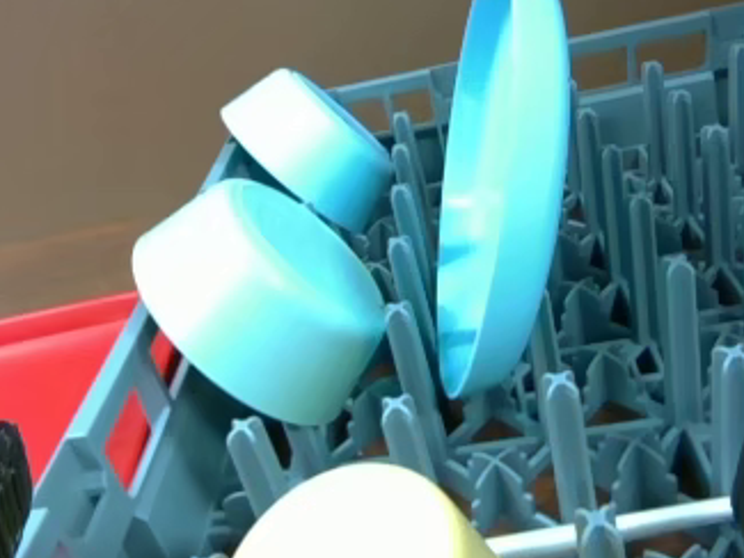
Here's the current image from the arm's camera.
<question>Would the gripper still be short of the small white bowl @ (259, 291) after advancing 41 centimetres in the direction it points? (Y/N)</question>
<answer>N</answer>
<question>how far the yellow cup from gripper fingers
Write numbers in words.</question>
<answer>eight centimetres</answer>
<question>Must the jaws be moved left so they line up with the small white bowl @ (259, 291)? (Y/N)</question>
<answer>Y</answer>
